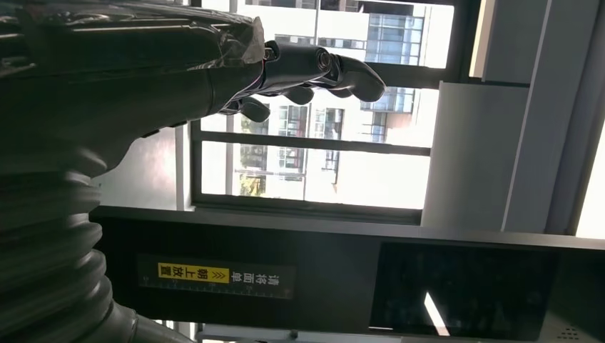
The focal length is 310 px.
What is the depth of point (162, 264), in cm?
35.2
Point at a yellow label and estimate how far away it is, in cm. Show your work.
Pixel: (181, 271)
Endpoints: (158, 270), (229, 276)
Size in the image = √((229 − 158)² + (276 − 270)²) = 71 px
Actual size ≈ 8.3 cm
Distance = focal length × actual size / size in the image = 310 × 8.3 / 71 = 36.2 cm
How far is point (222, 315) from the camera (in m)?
0.36
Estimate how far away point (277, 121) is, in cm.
191.3
